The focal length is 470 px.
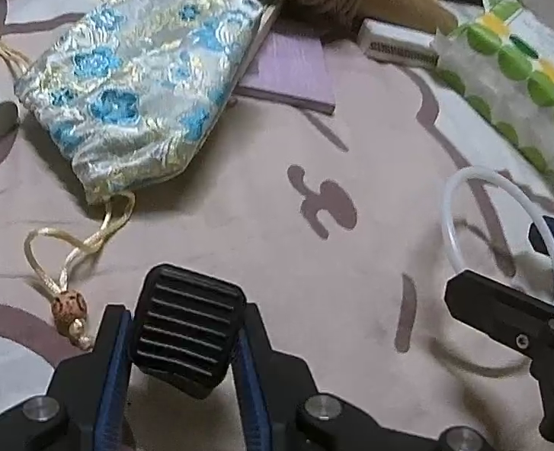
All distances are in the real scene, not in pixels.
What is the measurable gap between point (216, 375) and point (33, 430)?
0.05 meters

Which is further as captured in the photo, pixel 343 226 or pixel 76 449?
pixel 343 226

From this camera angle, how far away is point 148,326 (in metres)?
0.11

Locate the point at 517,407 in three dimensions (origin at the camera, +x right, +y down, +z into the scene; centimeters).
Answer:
(10.8, 7.7, 17.4)

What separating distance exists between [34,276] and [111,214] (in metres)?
0.04

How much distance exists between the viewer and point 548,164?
281mm

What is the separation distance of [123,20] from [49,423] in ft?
0.57

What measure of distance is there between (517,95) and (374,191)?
0.471 ft

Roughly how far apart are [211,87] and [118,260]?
0.07 metres

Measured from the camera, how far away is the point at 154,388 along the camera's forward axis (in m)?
0.14

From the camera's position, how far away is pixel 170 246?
0.17m

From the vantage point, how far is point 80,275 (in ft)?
0.49

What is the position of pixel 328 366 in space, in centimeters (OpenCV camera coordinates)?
(1.9, 4.9, 16.0)

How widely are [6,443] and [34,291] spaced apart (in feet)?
0.29

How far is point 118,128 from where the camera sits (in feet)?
0.53

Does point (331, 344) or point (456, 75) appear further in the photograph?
point (456, 75)

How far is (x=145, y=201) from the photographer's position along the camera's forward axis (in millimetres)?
176

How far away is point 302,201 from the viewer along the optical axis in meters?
0.20

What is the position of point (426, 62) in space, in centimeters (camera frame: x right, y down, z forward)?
(11.0, -11.1, 30.6)

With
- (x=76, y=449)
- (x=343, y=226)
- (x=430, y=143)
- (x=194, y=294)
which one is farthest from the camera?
(x=430, y=143)

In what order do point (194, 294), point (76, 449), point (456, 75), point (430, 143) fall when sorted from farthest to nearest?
point (456, 75), point (430, 143), point (194, 294), point (76, 449)

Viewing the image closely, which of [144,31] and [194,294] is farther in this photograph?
[144,31]

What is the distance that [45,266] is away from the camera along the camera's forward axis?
14.7 cm
